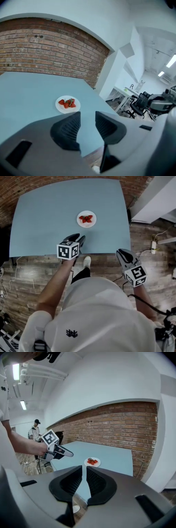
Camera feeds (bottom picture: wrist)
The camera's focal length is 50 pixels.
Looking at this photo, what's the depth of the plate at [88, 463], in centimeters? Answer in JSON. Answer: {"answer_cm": 43.7}
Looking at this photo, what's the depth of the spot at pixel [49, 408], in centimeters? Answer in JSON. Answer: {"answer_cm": 187.2}
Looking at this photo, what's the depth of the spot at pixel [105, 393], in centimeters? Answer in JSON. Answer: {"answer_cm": 55.0}
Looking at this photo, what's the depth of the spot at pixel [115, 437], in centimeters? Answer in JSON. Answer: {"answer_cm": 75.2}
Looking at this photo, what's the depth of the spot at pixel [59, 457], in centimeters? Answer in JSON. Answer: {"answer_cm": 27.6}
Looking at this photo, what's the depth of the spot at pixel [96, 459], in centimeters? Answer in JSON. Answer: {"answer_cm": 50.6}
